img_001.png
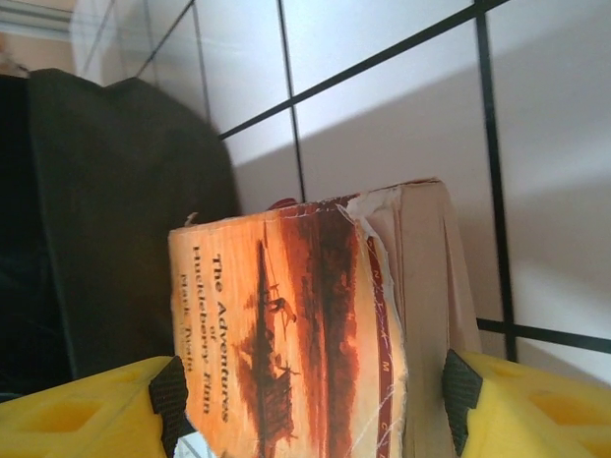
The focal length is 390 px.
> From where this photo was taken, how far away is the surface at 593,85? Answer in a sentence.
The distance from the camera to the surface at 593,85 is 9.8 cm.
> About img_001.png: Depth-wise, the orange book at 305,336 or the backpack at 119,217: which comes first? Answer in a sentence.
When the orange book at 305,336 and the backpack at 119,217 are compared by distance to the camera, the closer is the orange book.
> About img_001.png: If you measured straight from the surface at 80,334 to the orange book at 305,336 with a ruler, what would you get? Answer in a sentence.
The direct distance between the surface at 80,334 and the orange book at 305,336 works out to 15.7 cm.
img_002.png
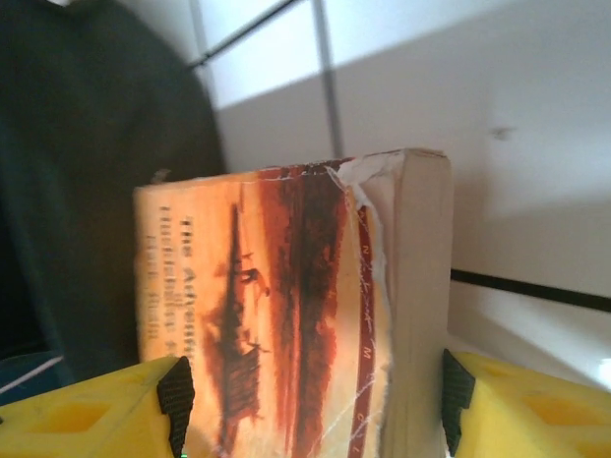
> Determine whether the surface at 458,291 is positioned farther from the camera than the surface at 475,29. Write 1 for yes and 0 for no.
1
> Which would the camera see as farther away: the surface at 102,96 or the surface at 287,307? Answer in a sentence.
Comparing how far the surface at 102,96 and the surface at 287,307 are from the camera, the farther is the surface at 102,96.
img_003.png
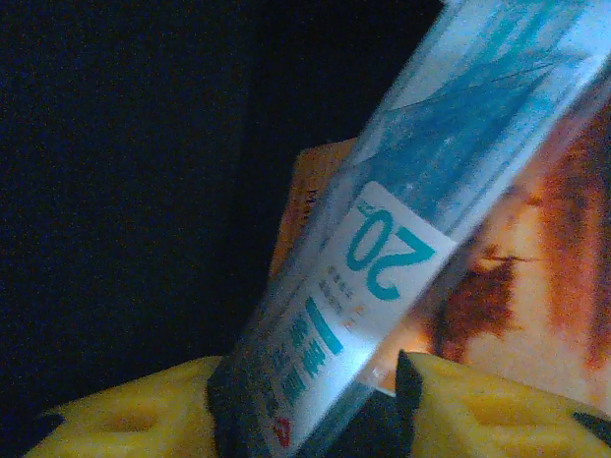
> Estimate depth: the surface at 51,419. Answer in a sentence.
The surface at 51,419 has a depth from the camera of 6.3 cm.
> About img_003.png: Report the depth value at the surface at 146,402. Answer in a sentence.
The surface at 146,402 lies at roughly 7.0 cm from the camera.
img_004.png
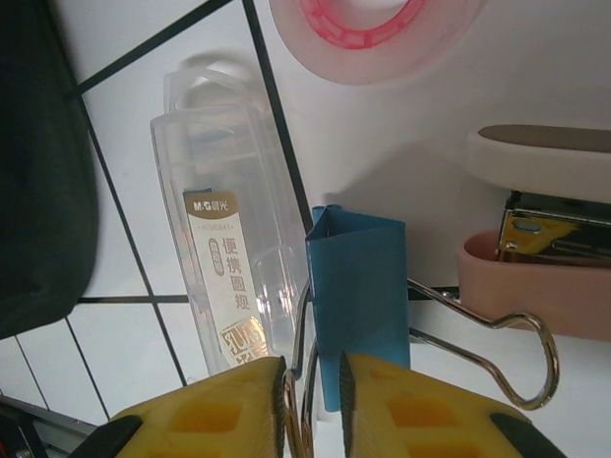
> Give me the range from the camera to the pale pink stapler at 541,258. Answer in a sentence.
Seen from the camera, the pale pink stapler at 541,258 lies at a depth of 7.7 cm.
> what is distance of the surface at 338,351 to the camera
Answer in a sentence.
The surface at 338,351 sits 10.0 cm from the camera.
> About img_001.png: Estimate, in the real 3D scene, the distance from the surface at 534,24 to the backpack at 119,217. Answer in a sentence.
A straight line from the surface at 534,24 to the backpack at 119,217 would be 22.2 cm long.
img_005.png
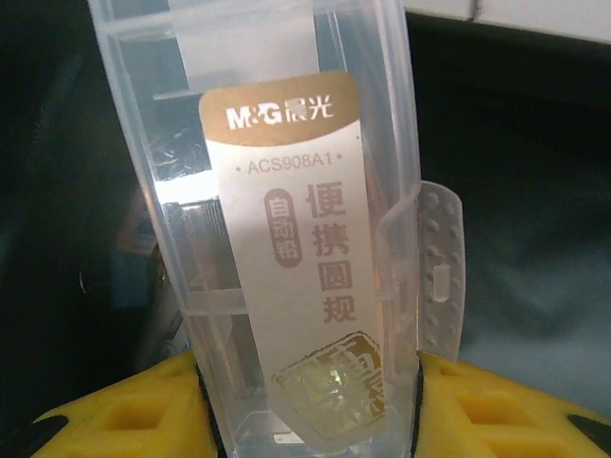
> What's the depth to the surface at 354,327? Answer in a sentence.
The estimated depth of the surface at 354,327 from the camera is 7.3 cm.
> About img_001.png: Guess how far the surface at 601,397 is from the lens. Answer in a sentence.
Seen from the camera, the surface at 601,397 lies at a depth of 6.7 cm.
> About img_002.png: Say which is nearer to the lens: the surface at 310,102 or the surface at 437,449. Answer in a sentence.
In the depth comparison of the surface at 310,102 and the surface at 437,449, the closer one is the surface at 437,449.
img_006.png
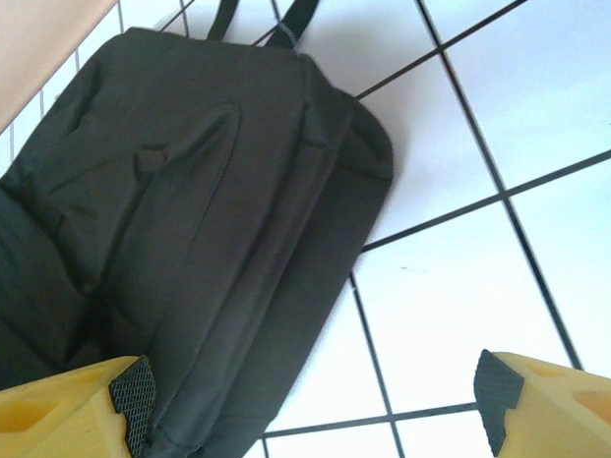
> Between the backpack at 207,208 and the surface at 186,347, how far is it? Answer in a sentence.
Measured point to point, the surface at 186,347 and the backpack at 207,208 are 7.2 cm apart.
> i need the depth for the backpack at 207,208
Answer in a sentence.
Seen from the camera, the backpack at 207,208 lies at a depth of 20.7 cm.
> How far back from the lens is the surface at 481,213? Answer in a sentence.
The depth at the surface at 481,213 is 21.3 cm.
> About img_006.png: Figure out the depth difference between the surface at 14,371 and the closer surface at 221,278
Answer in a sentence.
The additional distance from the camera to the surface at 14,371, beyond the surface at 221,278, is 4.9 cm.
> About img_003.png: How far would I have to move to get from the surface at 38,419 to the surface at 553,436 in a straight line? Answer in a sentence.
Measured point to point, the surface at 38,419 and the surface at 553,436 are 8.1 cm apart.
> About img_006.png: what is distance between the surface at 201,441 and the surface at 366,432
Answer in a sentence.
The distance separating the surface at 201,441 and the surface at 366,432 is roughly 9.7 cm.
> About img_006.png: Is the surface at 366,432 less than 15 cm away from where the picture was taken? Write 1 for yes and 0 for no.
0
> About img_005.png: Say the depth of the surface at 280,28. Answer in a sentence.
Measured from the camera, the surface at 280,28 is 6.0 cm away.
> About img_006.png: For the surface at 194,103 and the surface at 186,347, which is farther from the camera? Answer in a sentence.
Of the surface at 194,103 and the surface at 186,347, the more distant from the viewpoint is the surface at 194,103.
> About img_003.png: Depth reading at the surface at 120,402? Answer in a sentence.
From the look of it, the surface at 120,402 is 7.0 cm from the camera.
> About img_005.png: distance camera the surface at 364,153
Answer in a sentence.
The distance from the camera to the surface at 364,153 comes out to 6.5 cm.
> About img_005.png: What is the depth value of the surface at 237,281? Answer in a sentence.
The photo places the surface at 237,281 at a depth of 7.2 cm.
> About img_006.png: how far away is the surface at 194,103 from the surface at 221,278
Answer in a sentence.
The distance of the surface at 221,278 from the surface at 194,103 is about 10.8 cm.
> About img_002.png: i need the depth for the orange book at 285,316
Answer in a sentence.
The range from the camera to the orange book at 285,316 is 10.7 cm.
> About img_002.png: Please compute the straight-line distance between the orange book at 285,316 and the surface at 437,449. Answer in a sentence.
A straight line from the orange book at 285,316 to the surface at 437,449 would be 4.9 cm long.
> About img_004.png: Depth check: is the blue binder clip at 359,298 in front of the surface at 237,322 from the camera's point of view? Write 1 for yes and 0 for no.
1
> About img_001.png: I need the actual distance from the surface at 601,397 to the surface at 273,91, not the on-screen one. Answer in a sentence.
Between the surface at 601,397 and the surface at 273,91, the distance is 19.0 cm.
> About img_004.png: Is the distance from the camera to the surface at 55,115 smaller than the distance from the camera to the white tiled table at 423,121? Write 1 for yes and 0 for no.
0
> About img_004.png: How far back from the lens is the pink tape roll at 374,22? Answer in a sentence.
The range from the camera to the pink tape roll at 374,22 is 9.8 cm.
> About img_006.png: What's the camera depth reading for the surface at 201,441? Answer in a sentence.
The surface at 201,441 lies at roughly 20.4 cm from the camera.
